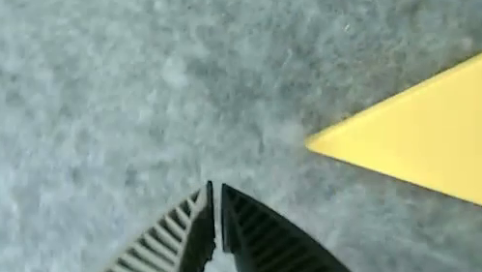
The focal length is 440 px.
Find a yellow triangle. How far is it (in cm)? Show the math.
Pixel: (459, 136)
Edges: (435, 188), (478, 55)
Span in pixels = sqrt((478 - 435)**2 + (188 - 55)**2) = 140 px
True span ~ 4.2 cm
Distance = focal length * true span / span in pixels = 440 * 4.2 / 140 = 13.2 cm
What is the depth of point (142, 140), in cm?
14.4
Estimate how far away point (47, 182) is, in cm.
15.0
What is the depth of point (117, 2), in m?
0.129
